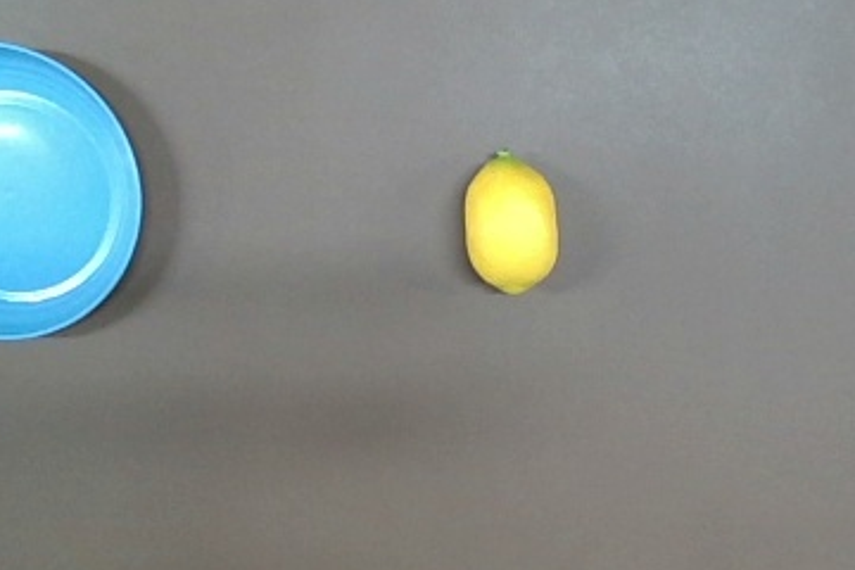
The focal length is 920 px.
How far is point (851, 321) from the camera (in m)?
0.642
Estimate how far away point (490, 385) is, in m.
0.652
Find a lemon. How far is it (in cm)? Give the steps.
Pixel: (511, 205)
Opposite edges: (511, 155), (511, 293)
Span in the image = 293 − 155 = 138 px
Real span ≈ 8.8 cm
Distance = focal length × real span / span in the image = 920 × 8.8 / 138 = 58.7 cm
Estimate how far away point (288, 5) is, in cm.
60.9
